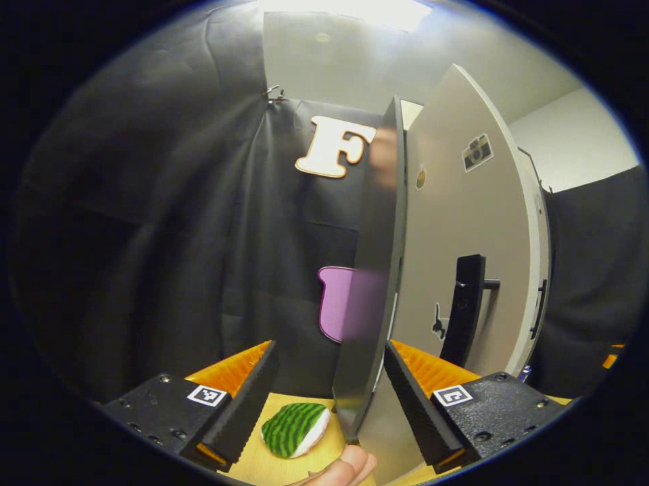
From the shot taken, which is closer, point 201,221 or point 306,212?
point 201,221

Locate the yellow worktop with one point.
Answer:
(279, 466)

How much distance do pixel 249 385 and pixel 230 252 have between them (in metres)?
0.563

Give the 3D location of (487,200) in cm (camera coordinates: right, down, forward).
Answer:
(14.8, -4.6, 15.3)

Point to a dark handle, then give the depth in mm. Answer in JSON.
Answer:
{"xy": [463, 311], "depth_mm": 125}

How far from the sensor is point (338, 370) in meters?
0.572

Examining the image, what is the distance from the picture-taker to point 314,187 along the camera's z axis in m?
0.691

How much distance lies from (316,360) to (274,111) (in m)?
1.100

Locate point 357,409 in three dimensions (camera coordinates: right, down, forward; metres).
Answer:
(0.064, 0.388, 0.313)

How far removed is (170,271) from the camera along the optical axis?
375 mm

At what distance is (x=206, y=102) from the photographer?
340 mm

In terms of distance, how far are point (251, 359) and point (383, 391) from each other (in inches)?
12.37

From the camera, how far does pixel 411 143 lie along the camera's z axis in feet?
1.197

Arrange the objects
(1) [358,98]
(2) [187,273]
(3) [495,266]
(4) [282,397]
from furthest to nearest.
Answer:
(1) [358,98] → (4) [282,397] → (2) [187,273] → (3) [495,266]

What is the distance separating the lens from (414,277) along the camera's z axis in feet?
0.961

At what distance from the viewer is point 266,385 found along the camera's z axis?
0.326 feet

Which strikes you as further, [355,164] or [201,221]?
[355,164]

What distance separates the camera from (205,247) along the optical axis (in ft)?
1.641

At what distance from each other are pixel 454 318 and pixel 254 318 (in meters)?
0.614
